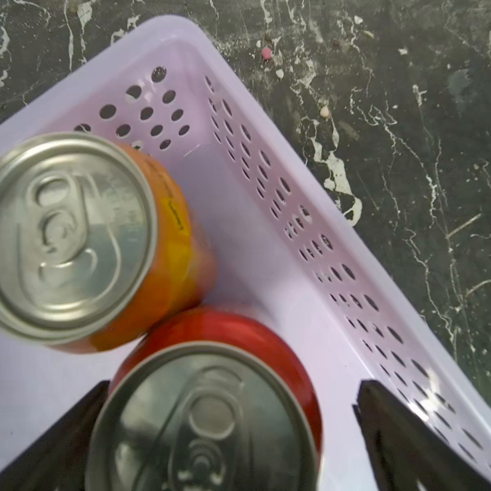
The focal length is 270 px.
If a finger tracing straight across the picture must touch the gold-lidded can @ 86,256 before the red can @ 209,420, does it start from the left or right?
Left.

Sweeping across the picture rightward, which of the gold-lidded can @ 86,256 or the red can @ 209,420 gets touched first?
The gold-lidded can.

